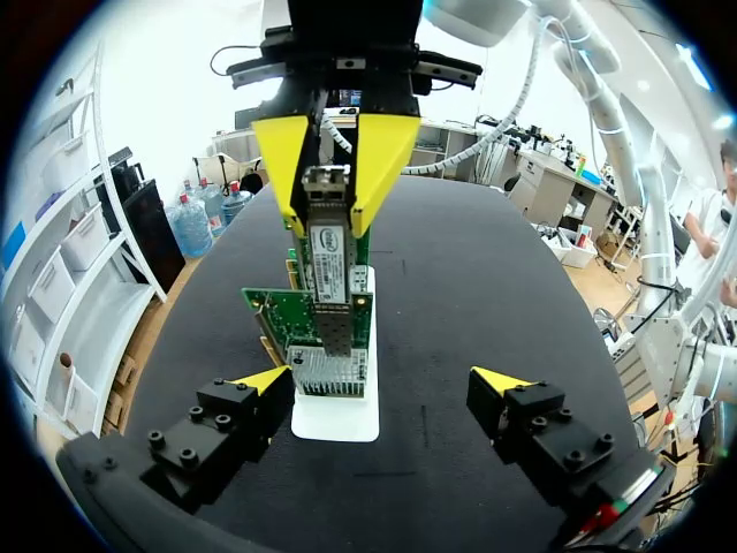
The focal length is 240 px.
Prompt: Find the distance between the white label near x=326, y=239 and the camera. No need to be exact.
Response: About 0.09 m

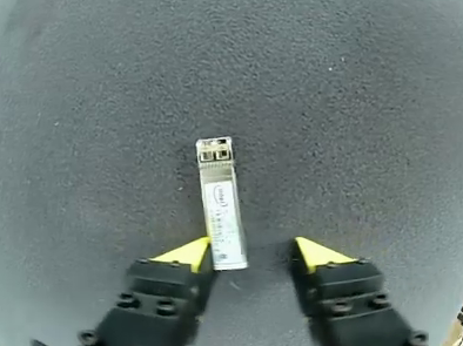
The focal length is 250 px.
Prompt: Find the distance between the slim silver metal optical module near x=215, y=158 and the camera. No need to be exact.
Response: About 0.09 m

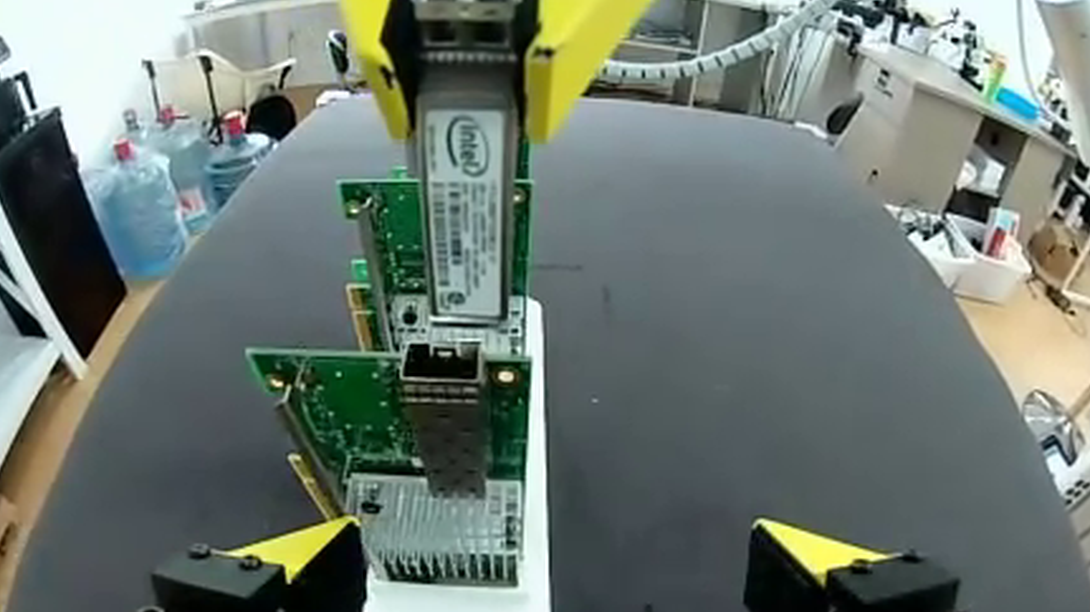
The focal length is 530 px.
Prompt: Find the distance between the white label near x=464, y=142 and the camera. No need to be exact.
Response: About 0.08 m

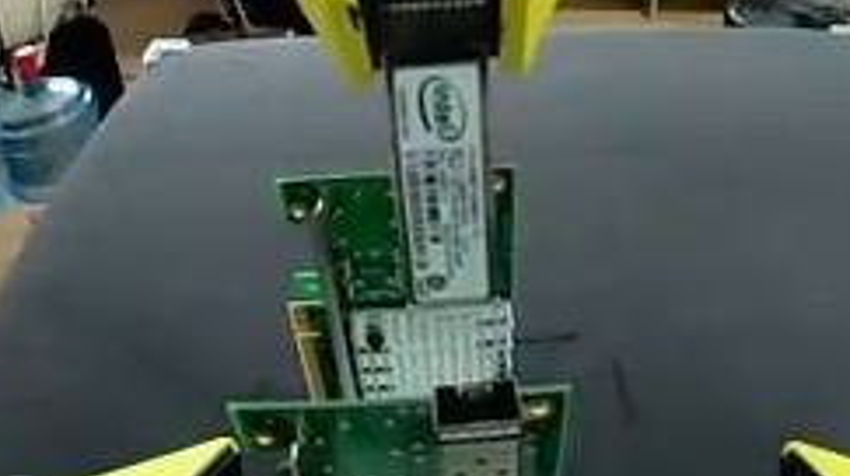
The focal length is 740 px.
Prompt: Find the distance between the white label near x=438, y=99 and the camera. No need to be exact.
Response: About 0.13 m

